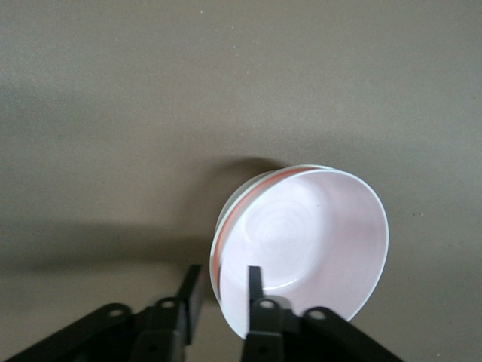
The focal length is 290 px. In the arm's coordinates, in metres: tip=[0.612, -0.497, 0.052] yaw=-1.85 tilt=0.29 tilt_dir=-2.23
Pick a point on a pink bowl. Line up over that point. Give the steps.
Pink bowl: at (308, 242)
Spot straight below the gripper: (224, 293)
Offset right in the picture ≈ 0.071 m
Offset up in the picture ≈ 0.008 m
Picture right, in the arm's axes = (cos(yaw), sin(yaw)) = (cos(-1.85), sin(-1.85)) = (-0.276, -0.961)
Picture up, in the arm's axes = (-sin(yaw), cos(yaw)) = (0.961, -0.276)
Move = offset right · picture right + offset up · picture up = 0.071 · (-0.276, -0.961) + 0.008 · (0.961, -0.276) = (-0.012, -0.070) m
Goal = tip + move = (0.612, -0.497) + (-0.012, -0.070) = (0.600, -0.567) m
Distance to move = √((-0.012)² + (-0.070)²) = 0.071 m
Lined up already (within 0.02 m)? 0.071 ≥ 0.02, so no
